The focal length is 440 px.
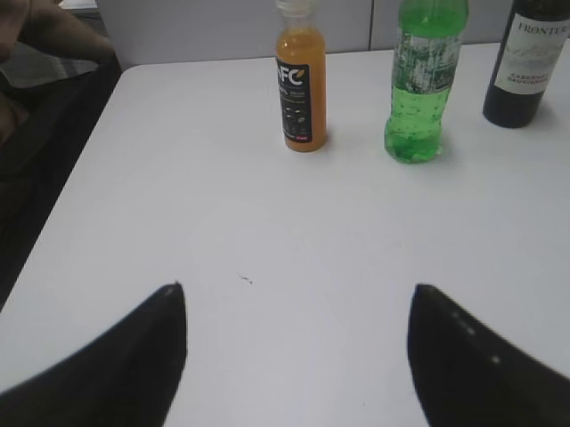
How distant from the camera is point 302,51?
42.8 cm

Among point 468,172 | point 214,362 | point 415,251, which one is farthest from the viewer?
point 468,172

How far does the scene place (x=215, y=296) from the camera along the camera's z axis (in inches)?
15.41

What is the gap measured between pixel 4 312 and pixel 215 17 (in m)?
0.47

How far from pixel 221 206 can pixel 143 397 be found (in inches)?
15.04

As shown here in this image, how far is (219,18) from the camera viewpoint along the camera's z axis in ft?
2.12

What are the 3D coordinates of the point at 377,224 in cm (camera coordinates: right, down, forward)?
(8.9, 2.4, 43.7)

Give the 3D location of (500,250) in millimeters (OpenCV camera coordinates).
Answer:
(196, 45, 404)

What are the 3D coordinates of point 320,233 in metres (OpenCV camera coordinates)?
(0.032, 0.032, 0.435)

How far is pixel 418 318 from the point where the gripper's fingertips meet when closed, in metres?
0.03

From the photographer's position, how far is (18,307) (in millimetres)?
396

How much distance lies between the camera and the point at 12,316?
38.9 cm

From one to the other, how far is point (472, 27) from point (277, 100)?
1.065 feet

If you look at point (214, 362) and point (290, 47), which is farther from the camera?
point (290, 47)

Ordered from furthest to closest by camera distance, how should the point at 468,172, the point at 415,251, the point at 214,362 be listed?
the point at 468,172
the point at 415,251
the point at 214,362

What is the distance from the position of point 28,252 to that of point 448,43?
1.485ft

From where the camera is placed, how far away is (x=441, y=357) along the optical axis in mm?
97

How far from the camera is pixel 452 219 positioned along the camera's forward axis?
0.43 m

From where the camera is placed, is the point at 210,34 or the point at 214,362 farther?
the point at 210,34

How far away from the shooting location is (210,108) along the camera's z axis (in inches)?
23.56

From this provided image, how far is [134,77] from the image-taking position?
0.67m

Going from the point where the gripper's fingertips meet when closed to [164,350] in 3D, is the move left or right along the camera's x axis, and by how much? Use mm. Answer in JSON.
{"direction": "left", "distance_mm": 31}

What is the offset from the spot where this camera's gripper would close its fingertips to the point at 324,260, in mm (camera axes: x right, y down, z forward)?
(32, 23, 291)

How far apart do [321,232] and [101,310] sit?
214 millimetres

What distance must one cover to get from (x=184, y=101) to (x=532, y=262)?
1.531ft

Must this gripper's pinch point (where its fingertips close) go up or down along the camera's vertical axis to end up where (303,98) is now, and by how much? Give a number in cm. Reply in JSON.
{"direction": "up", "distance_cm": 14.3}
